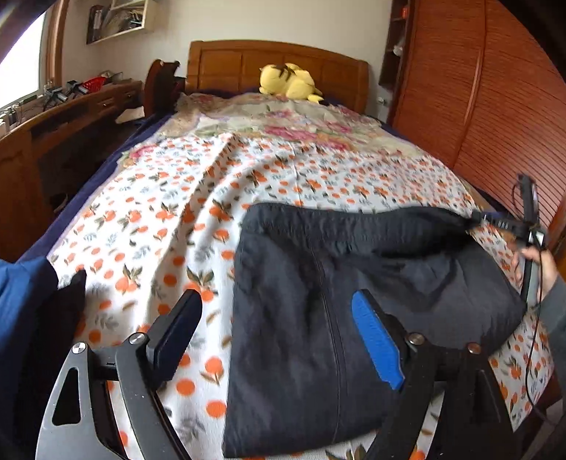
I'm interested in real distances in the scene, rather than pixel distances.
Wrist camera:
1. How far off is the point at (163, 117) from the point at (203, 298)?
1.045m
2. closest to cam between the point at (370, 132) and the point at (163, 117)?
the point at (163, 117)
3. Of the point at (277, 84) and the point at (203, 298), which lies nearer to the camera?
the point at (203, 298)
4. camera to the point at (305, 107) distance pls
1.252m
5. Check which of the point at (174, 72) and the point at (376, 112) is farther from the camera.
the point at (376, 112)
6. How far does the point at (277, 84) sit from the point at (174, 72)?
0.678m
